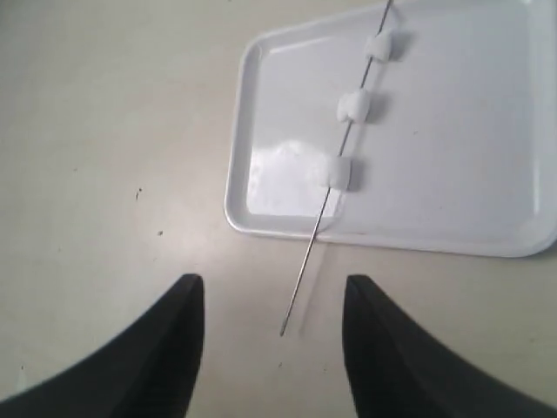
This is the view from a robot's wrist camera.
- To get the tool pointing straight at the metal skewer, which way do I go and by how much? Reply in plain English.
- Needs 74mm right and 36mm up to point at the metal skewer.
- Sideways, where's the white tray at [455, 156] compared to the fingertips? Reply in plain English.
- 124mm right to line up with the white tray.
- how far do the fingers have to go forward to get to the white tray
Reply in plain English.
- It's 180mm.
